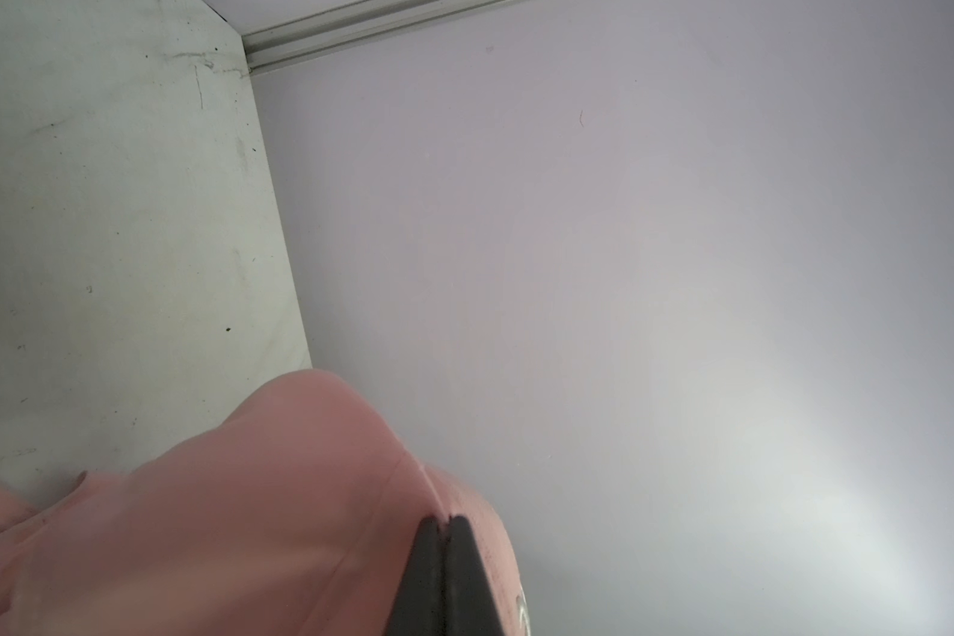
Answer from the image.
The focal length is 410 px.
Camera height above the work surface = 228 mm.
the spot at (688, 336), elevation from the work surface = 485 mm.
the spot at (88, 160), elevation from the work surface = 0 mm.
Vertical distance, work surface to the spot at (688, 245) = 495 mm.
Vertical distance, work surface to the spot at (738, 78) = 568 mm.
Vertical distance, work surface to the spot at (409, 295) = 124 mm.
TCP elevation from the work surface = 211 mm.
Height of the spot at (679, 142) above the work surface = 495 mm.
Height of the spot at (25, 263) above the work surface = 0 mm.
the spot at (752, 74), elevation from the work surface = 584 mm.
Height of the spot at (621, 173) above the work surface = 421 mm.
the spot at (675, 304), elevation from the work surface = 472 mm.
